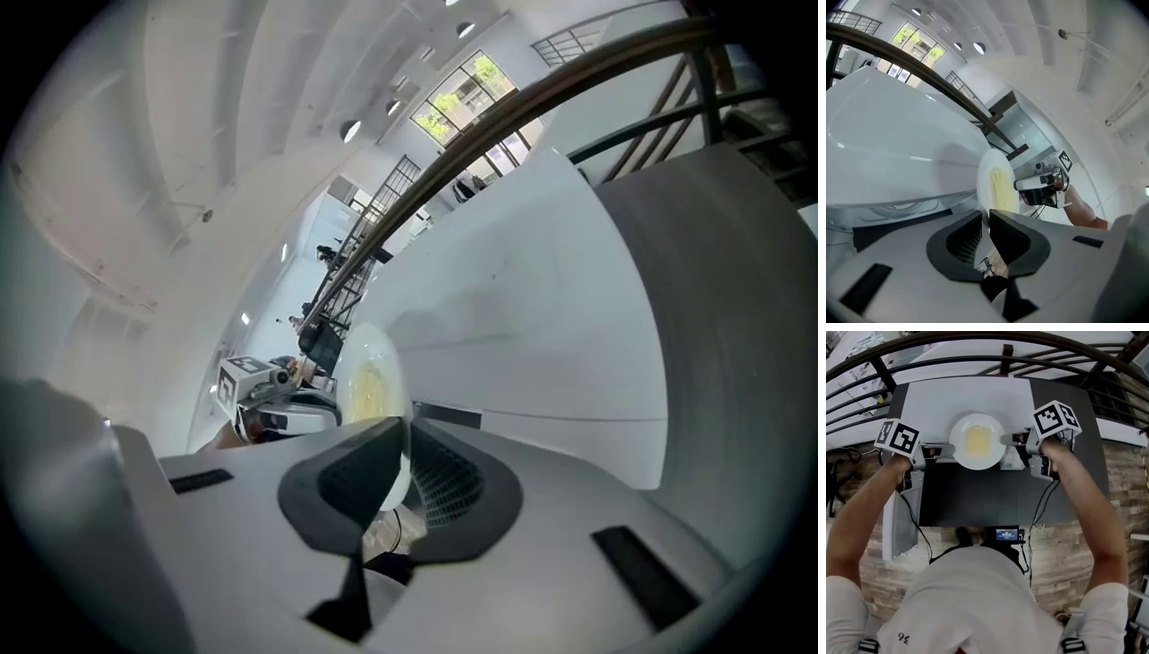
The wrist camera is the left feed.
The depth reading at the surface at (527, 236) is five inches.
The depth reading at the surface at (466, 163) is eighteen inches.
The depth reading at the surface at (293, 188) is one hundred thirty-one inches.
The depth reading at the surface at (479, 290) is six inches.
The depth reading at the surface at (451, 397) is five inches.
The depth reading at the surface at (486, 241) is seven inches.
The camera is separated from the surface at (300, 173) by one hundred thirty-three inches.
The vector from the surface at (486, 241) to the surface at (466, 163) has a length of nineteen inches.
